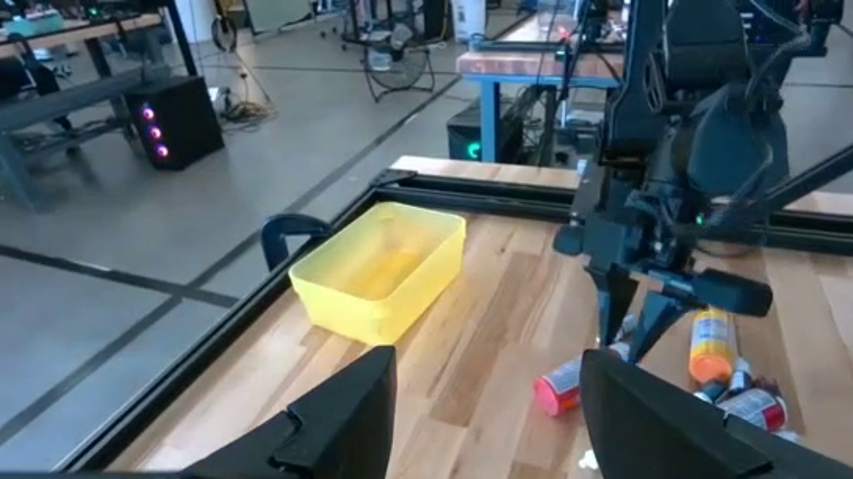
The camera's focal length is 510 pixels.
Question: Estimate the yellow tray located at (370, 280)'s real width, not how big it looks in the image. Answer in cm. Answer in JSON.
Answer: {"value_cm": 20.8}

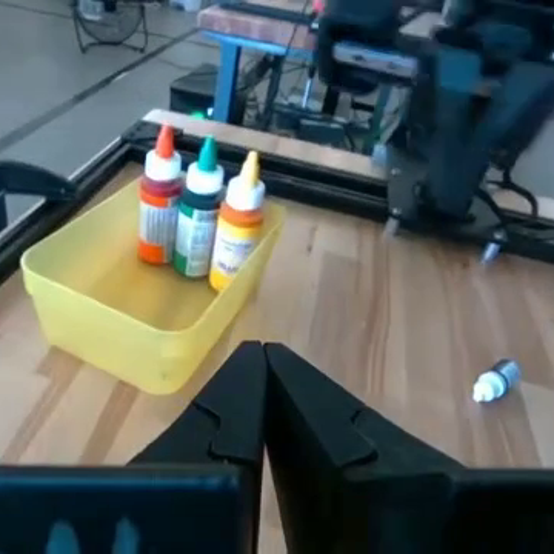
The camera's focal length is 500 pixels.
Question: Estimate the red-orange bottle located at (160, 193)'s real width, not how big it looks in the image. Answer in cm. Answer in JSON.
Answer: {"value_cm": 3.2}

